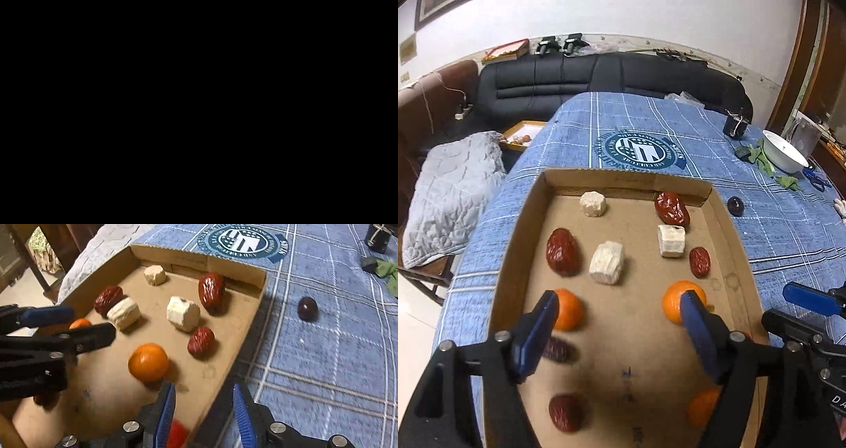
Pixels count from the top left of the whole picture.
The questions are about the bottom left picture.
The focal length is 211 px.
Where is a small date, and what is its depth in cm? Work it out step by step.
Position in the image: (201, 341)
Edge pixels: (191, 354), (211, 330)
Apparent span = √((211 - 191)² + (354 - 330)²) = 31 px
Physical span ≈ 2.8 cm
Distance = focal length × physical span / apparent span = 211 × 2.8 / 31 = 19.1 cm
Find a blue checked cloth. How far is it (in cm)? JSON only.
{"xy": [340, 362], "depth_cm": 17.7}
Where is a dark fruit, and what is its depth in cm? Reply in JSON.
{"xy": [307, 308], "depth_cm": 20.3}
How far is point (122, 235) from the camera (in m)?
0.755
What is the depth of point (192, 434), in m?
0.122
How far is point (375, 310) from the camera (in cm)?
21.0
